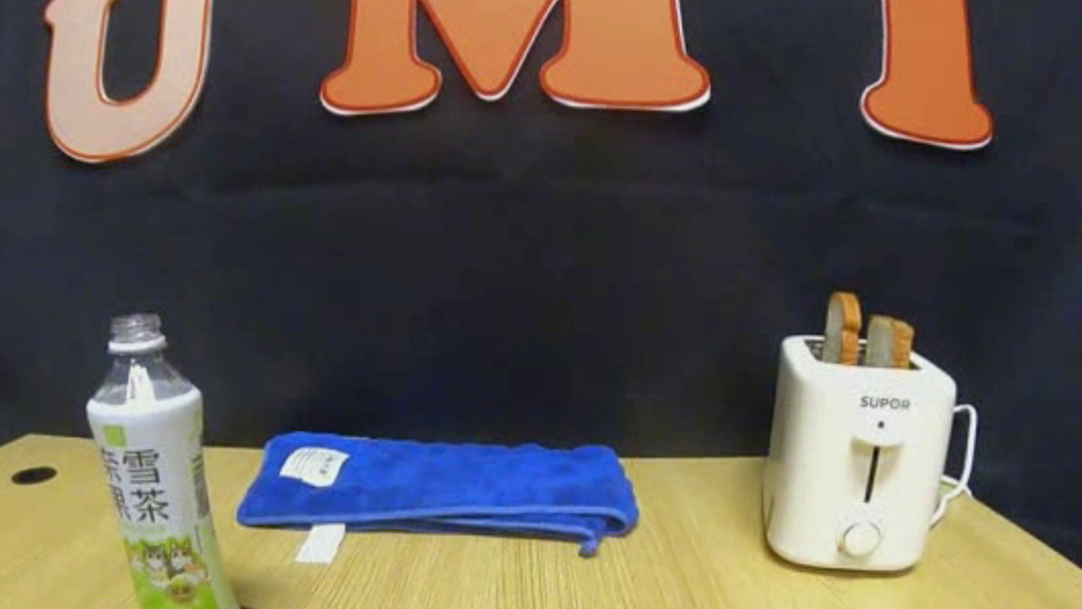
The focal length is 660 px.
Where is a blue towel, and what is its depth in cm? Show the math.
Location: (362, 481)
Edges: (251, 484), (636, 502)
Span in pixels = √((636 − 251)² + (502 − 484)²) = 385 px
Real span ≈ 36.6 cm
Distance = focal length × real span ÷ span in pixels = 660 × 36.6 ÷ 385 = 62.7 cm
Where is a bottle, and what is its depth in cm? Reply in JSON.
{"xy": [143, 409], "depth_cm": 28.8}
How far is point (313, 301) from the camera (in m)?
0.701
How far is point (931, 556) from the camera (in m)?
0.437
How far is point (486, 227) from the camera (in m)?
0.649
